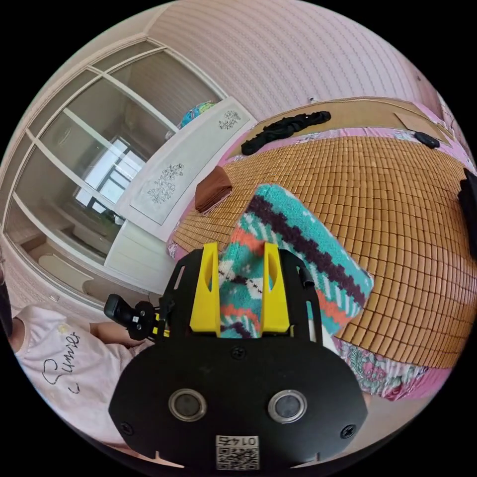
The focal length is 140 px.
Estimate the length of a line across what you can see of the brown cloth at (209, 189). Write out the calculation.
Physical size ~ 25.3 cm
Endpoints: (194, 202), (227, 176)
Apparent size = sqrt((227 - 194)**2 + (202 - 176)**2) = 42 px
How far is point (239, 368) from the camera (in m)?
0.04
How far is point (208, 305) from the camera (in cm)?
6.8
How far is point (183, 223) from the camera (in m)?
1.04
